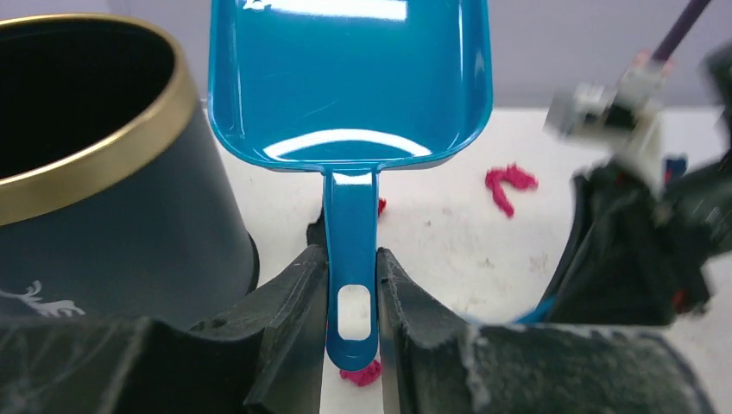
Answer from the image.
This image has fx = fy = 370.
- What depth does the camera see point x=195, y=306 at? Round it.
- 35 cm
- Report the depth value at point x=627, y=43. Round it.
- 65 cm
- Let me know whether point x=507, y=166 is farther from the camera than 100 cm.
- no
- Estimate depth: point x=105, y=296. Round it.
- 27 cm
